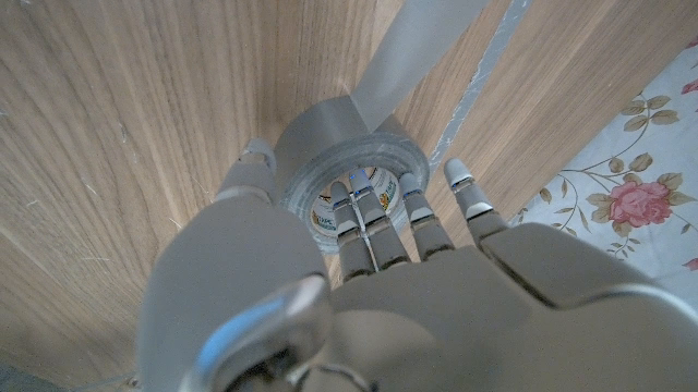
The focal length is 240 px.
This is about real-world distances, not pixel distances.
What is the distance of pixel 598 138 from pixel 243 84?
465mm

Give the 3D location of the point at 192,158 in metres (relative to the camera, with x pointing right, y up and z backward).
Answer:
(-0.113, 0.030, -0.182)

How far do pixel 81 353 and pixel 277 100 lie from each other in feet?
1.36

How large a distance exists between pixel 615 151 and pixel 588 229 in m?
0.11

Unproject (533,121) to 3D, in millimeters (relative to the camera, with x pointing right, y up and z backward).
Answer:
(216, 84, -275)

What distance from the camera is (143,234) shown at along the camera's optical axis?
8.52 inches

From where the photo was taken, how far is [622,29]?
223 mm

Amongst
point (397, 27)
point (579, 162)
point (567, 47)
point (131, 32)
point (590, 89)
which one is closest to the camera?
point (131, 32)

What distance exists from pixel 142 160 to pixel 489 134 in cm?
31.9

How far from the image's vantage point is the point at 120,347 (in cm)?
33.9

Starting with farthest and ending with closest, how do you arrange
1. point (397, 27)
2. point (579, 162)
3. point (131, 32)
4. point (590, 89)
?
point (579, 162) > point (590, 89) > point (397, 27) > point (131, 32)

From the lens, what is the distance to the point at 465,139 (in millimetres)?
260

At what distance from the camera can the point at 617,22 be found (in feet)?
0.71

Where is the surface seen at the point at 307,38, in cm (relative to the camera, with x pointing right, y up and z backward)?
(-2.3, 9.4, -15.1)

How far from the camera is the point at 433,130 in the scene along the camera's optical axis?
0.24m

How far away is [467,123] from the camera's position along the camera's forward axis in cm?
24.5

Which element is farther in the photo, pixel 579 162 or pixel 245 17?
pixel 579 162

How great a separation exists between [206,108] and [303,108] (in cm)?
6.5

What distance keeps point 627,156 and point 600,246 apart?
0.12 meters

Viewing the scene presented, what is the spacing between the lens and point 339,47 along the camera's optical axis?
16.0 cm

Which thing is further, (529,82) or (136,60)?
(529,82)

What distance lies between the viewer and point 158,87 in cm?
14.5

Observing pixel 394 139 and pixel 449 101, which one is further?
pixel 449 101
